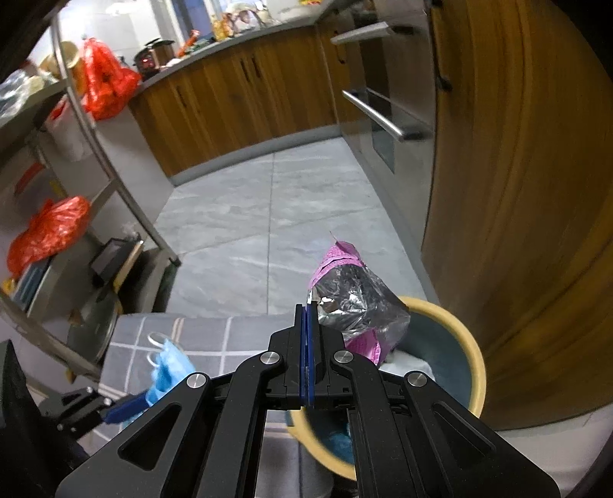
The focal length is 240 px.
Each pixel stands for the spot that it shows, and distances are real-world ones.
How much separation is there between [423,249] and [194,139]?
1426 mm

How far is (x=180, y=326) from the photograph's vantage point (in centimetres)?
41.4

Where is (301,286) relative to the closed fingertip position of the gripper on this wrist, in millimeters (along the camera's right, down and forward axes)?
(-18, 63, 576)

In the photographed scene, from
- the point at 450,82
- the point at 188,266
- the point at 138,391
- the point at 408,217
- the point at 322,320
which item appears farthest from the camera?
the point at 188,266

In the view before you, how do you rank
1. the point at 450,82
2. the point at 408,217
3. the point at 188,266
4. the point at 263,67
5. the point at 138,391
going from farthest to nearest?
1. the point at 263,67
2. the point at 188,266
3. the point at 408,217
4. the point at 138,391
5. the point at 450,82

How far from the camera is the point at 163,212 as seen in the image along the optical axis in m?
1.291

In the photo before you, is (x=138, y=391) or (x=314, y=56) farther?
(x=314, y=56)

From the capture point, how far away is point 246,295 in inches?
28.68

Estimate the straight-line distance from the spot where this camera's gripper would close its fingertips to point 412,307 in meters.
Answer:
0.239

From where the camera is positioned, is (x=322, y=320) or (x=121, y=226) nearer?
(x=322, y=320)

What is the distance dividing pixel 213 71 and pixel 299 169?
79.2 cm

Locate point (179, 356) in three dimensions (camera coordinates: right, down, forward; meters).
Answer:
(-0.114, 0.092, 0.175)

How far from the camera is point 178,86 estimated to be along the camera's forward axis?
966 mm

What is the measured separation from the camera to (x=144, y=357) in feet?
1.237

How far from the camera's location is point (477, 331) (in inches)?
11.98

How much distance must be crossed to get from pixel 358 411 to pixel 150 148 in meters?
1.756

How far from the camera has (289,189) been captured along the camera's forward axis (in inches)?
42.40

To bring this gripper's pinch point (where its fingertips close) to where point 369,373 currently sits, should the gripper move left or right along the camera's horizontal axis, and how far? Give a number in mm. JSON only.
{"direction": "right", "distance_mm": 20}

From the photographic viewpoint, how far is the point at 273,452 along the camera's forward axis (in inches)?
9.27

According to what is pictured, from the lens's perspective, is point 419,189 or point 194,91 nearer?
point 419,189

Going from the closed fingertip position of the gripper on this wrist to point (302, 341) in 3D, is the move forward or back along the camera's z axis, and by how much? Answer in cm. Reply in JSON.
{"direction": "back", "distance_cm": 3.6}

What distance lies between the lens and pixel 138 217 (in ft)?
2.272

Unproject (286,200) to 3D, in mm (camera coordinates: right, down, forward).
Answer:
(-90, -232, 1018)

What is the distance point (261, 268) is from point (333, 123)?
1.034 metres

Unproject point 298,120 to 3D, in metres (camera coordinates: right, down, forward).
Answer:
(-0.052, -0.794, 1.259)

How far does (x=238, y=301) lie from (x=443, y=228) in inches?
24.14

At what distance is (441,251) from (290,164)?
102.6cm
